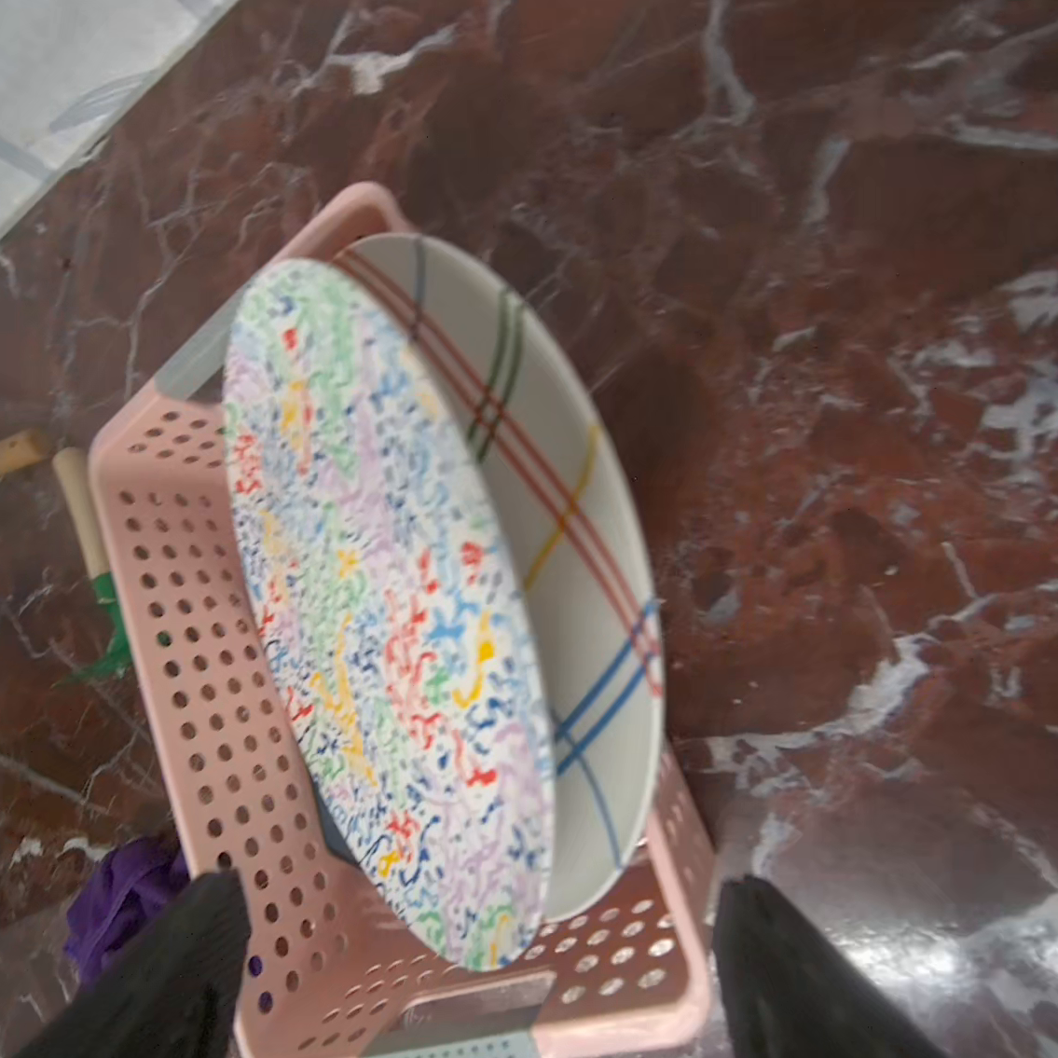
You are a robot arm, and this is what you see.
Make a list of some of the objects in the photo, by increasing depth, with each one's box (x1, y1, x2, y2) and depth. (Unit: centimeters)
colorful speckled plate: [225, 260, 554, 970], 22.9 cm
green tool with wooden handle: [51, 447, 131, 685], 43.8 cm

